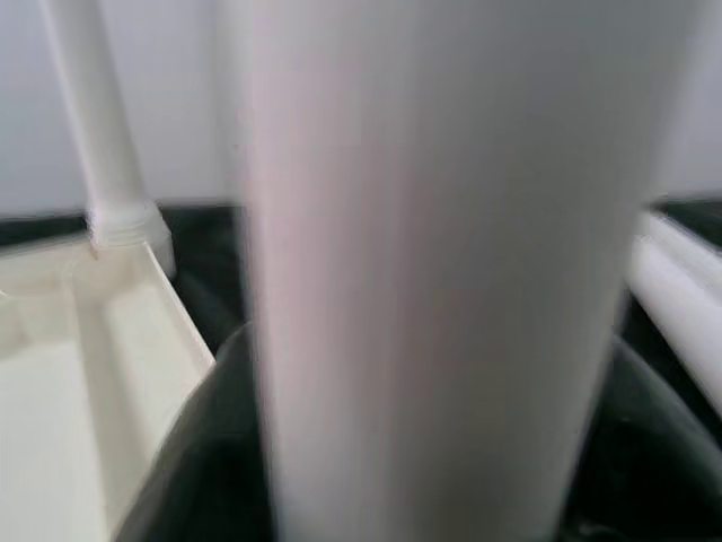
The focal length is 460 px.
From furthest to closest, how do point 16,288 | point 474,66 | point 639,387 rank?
point 16,288
point 639,387
point 474,66

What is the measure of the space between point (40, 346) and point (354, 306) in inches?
13.96

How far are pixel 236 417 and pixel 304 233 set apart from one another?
0.090 feet

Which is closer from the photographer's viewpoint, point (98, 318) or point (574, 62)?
point (574, 62)

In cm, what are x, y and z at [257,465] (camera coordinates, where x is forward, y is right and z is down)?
(6.1, -1.4, 2.7)

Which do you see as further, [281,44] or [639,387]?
[639,387]

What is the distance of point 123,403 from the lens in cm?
27.7

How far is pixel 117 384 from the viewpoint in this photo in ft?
0.950

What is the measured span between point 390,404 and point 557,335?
0.023 metres

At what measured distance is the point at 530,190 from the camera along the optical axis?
0.048 metres

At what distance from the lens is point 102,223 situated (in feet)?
1.148

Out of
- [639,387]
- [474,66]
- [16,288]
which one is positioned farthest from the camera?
[16,288]

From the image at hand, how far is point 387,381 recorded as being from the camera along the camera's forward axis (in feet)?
0.189

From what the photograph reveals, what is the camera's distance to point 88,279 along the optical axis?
347mm

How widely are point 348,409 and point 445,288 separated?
22mm

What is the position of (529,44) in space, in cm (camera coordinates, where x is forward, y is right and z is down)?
(4.2, 1.6, -2.0)

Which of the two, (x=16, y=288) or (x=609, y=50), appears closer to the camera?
(x=609, y=50)

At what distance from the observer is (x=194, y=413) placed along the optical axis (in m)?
0.062

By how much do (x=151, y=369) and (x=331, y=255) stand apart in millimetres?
296

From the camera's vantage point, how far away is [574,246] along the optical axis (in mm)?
53

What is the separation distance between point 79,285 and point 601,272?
0.375 metres

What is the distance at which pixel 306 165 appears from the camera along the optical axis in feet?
0.164

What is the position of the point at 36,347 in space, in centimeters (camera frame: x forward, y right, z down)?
(32.1, -22.9, 5.8)
